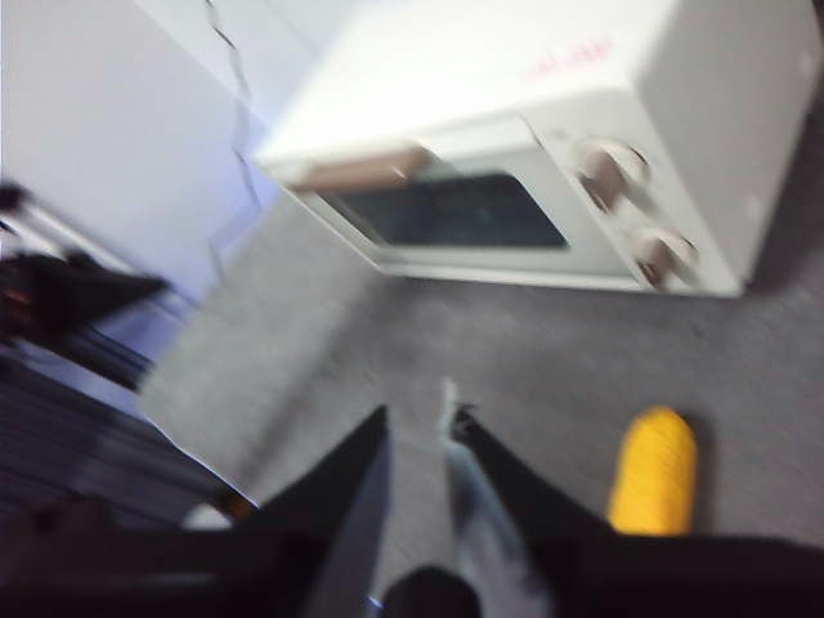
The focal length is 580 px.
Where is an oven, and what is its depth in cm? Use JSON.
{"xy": [541, 153], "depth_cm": 31.4}
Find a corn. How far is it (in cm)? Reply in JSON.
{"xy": [654, 469], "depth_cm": 32.4}
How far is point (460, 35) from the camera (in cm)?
38.0
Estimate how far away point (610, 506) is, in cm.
36.0
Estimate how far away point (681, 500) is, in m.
0.316
